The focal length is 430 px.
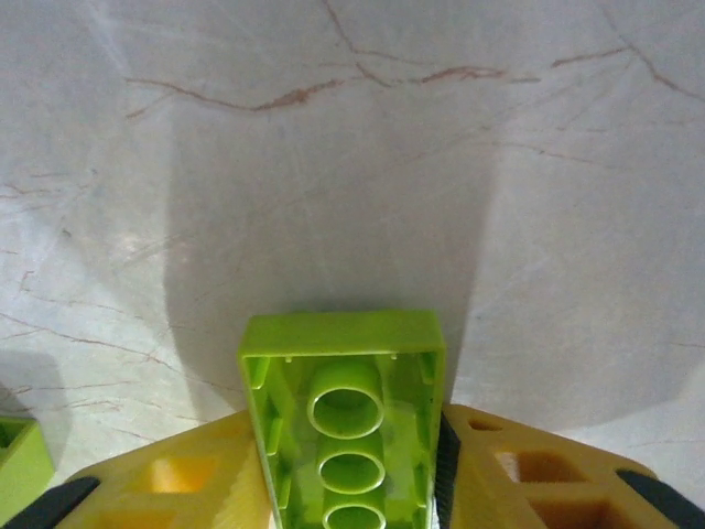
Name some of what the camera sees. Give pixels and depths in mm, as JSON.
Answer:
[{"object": "lime green lego", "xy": [342, 352], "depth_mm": 66}]

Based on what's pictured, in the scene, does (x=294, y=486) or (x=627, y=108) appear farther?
(x=294, y=486)

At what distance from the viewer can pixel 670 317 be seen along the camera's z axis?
78mm

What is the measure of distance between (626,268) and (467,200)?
0.031 m

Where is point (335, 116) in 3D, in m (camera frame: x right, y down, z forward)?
(-0.002, -0.021, 0.062)

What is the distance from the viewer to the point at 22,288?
7.7cm

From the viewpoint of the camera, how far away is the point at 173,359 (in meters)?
0.084

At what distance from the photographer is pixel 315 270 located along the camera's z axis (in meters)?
0.074

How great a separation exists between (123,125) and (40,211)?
0.022 metres

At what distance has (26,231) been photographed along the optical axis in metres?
0.071

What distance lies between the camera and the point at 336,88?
6.0 cm

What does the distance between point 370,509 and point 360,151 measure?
6.9cm

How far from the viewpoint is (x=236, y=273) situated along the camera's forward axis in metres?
0.075

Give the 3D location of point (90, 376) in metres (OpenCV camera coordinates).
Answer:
(-0.052, 0.022, 0.086)

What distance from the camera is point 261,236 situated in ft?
0.234

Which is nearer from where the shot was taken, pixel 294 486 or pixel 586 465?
pixel 586 465

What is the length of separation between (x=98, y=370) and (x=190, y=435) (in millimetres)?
26
